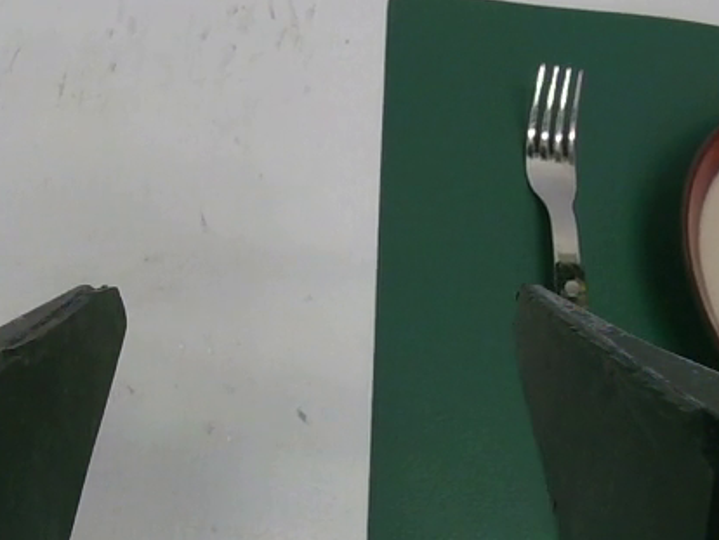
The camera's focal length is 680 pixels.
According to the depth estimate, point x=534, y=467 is 27.1 cm from the camera.
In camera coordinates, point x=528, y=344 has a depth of 14.2 cm.
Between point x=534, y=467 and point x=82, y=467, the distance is 18.9 cm.
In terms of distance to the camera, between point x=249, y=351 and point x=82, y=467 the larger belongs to point x=249, y=351.
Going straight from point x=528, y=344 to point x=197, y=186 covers 19.1 cm.
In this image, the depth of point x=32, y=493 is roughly 10.5 cm.
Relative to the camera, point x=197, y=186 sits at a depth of 29.3 cm.
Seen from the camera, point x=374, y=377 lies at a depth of 27.4 cm.
